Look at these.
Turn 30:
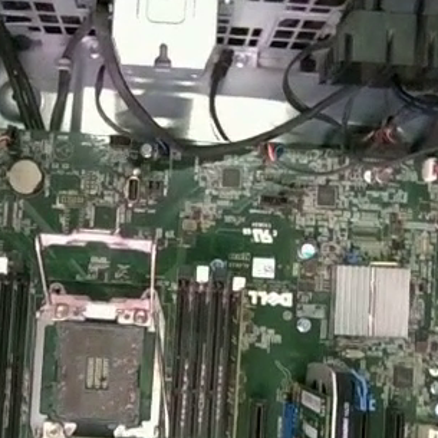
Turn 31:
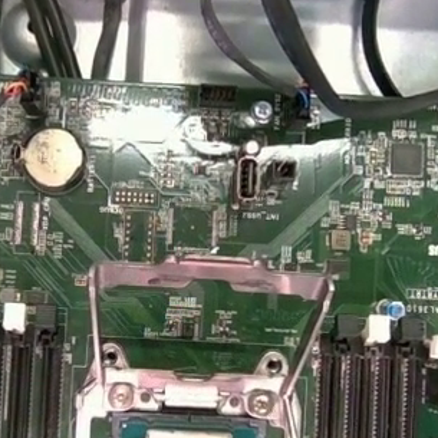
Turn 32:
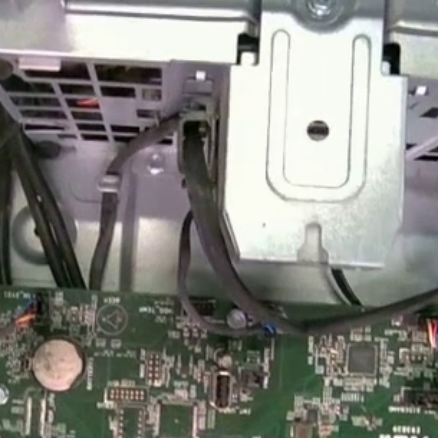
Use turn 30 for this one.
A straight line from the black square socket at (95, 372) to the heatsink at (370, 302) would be 166mm long.
